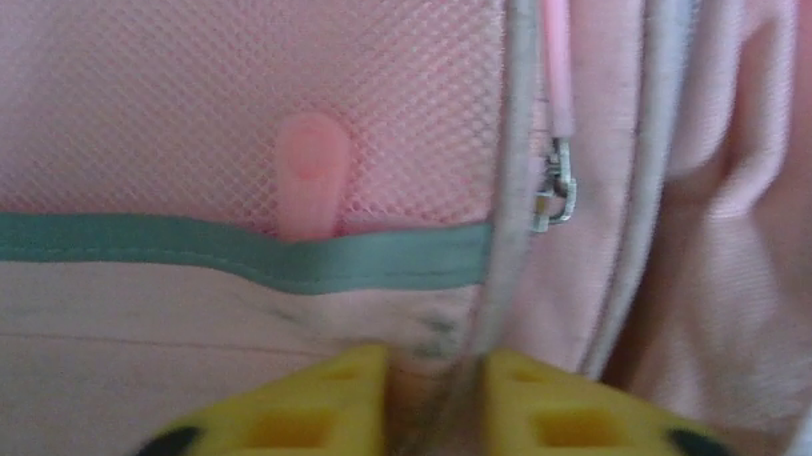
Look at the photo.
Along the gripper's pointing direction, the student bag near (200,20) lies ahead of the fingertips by 0.7in.
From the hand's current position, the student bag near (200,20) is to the left.
